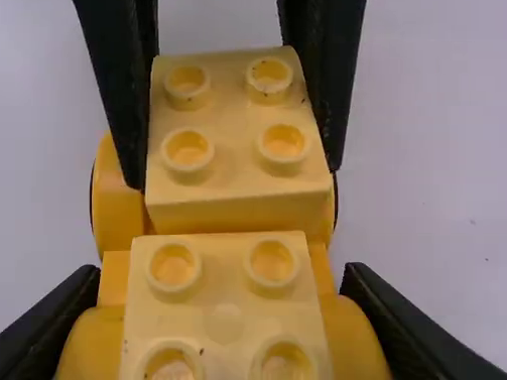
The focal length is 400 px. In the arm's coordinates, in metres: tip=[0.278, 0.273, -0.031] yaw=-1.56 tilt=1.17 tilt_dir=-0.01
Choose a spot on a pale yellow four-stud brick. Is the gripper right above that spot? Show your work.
Pale yellow four-stud brick: pixel (237, 119)
Where the gripper would land: (228, 287)
Offset right in the picture: about 0.000 m
Offset up in the picture: about 0.016 m
Picture right, in the arm's axes = (cos(yaw), sin(yaw)) = (cos(-1.56), sin(-1.56)) = (0.011, -1.000)
Picture up, in the arm's axes = (-sin(yaw), cos(yaw)) = (1.000, 0.011)
Move = offset right * picture right + offset up * picture up = 0.000 * (0.011, -1.000) + 0.016 * (1.000, 0.011) = (0.016, 0.000) m
Goal = tip + move = (0.278, 0.273) + (0.016, 0.000) = (0.294, 0.273) m
Length of the move = sqrt(0.016^2 + 0.000^2) = 0.016 m
Lined up (within 0.02 m)? 0.016 < 0.02, so yes
